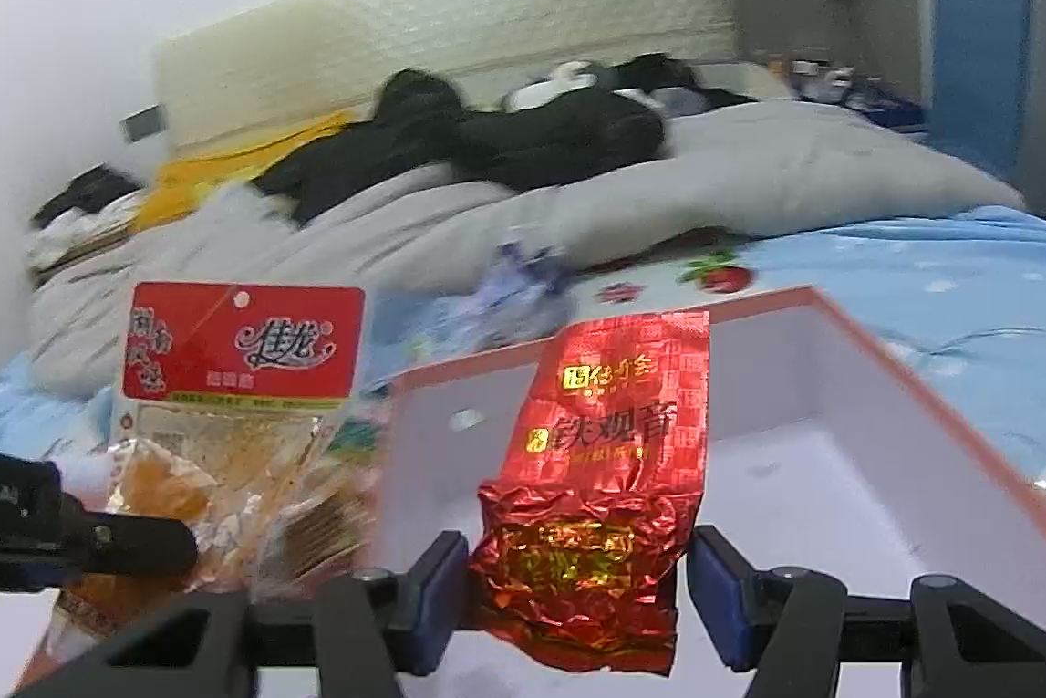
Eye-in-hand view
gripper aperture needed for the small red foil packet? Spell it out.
five centimetres
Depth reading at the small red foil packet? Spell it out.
fourteen centimetres
